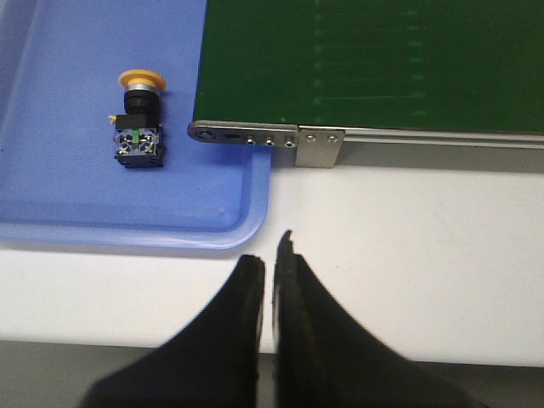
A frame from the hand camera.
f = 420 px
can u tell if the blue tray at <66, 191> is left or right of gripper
left
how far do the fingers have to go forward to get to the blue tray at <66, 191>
around 9.0 in
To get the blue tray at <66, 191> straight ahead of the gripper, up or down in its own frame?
down
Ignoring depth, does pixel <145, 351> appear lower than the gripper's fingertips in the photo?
yes
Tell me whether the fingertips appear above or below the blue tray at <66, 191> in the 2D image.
below
